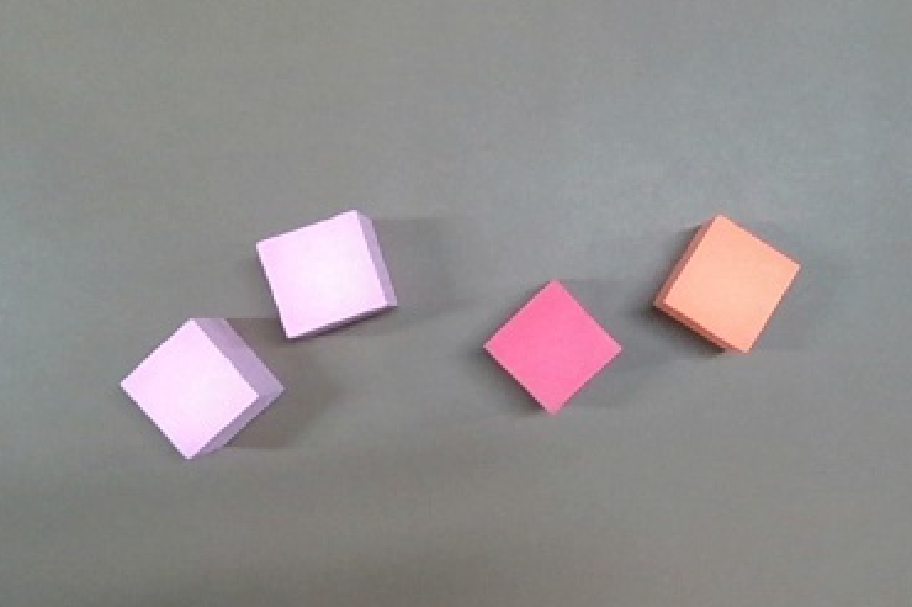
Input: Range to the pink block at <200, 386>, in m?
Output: Somewhere near 0.566 m.
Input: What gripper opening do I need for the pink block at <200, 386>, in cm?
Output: Just about 7.1 cm.
